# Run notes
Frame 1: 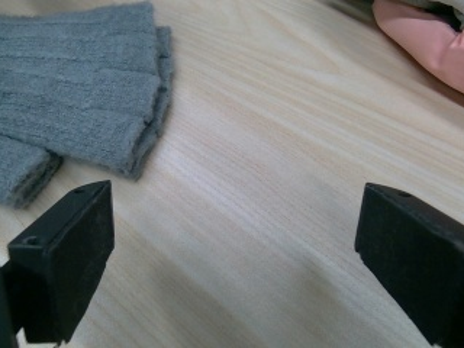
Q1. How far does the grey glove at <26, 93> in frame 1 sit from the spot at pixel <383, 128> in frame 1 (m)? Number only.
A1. 0.171

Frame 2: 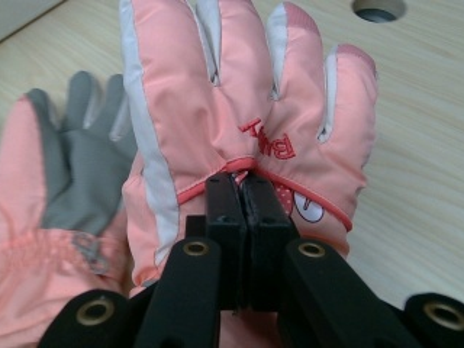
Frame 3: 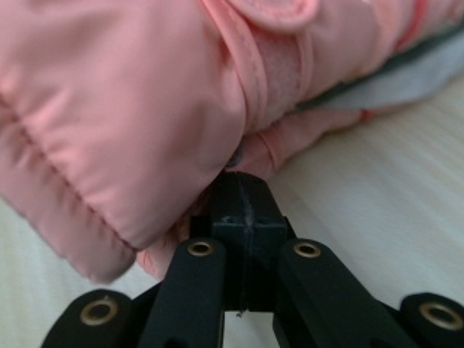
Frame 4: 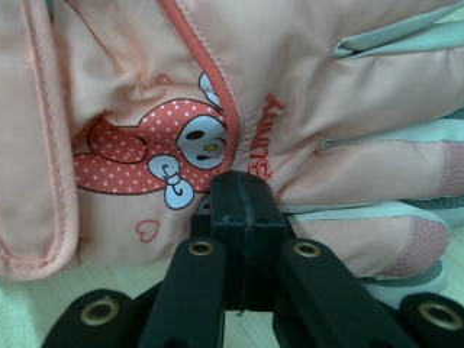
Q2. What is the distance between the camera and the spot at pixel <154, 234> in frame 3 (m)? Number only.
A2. 0.079

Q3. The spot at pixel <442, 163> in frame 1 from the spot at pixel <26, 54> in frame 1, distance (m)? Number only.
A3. 0.206

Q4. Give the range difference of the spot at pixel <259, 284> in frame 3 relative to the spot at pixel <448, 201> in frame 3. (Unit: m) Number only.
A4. -0.043

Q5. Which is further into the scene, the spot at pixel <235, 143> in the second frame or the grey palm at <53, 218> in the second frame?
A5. grey palm at <53, 218> in the second frame

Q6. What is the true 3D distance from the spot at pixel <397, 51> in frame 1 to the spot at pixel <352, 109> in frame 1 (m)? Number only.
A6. 0.054

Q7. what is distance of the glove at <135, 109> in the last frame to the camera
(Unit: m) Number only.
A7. 0.081

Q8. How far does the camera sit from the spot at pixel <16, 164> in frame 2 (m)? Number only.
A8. 0.188

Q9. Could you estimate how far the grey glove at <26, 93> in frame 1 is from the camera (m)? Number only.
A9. 0.142

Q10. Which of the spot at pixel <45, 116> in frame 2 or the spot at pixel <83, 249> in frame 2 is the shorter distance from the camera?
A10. spot at pixel <83, 249> in frame 2

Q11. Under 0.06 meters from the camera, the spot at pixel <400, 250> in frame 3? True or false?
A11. false

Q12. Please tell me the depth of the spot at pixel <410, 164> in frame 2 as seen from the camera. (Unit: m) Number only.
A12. 0.230

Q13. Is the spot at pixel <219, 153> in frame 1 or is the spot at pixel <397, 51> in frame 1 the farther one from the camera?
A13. spot at pixel <397, 51> in frame 1

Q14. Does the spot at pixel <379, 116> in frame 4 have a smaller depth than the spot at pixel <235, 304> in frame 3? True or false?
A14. false

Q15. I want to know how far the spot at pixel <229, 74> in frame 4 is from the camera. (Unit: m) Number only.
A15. 0.083

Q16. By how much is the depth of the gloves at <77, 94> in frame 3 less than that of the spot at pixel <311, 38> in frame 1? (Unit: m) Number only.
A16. 0.121

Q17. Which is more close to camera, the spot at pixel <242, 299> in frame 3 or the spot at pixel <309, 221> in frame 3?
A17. spot at pixel <242, 299> in frame 3

